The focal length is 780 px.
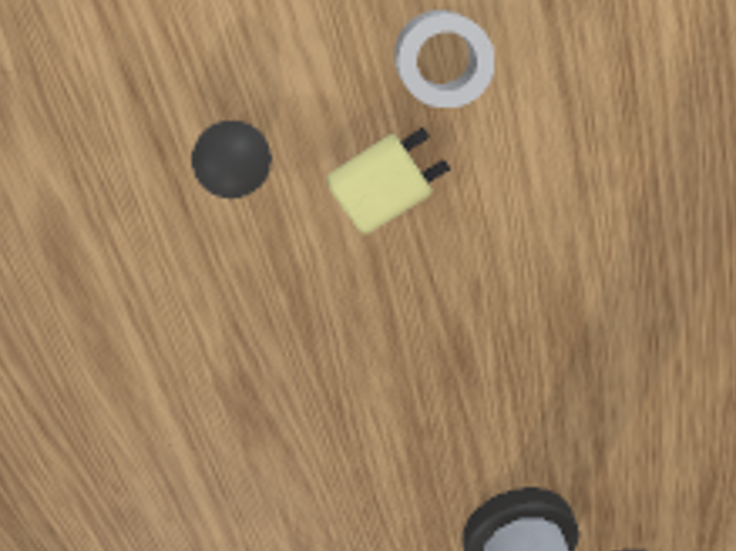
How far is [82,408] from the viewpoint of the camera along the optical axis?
1.625 ft

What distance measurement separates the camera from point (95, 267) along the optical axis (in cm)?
45.4

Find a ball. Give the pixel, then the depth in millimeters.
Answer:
(230, 159), 392 millimeters

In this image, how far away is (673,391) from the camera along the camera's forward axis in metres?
0.529

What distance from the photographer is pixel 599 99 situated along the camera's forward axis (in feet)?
1.432

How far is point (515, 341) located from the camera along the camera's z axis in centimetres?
50.1

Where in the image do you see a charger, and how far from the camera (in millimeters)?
(384, 183), 427 millimeters

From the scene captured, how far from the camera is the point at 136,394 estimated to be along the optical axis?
0.495m
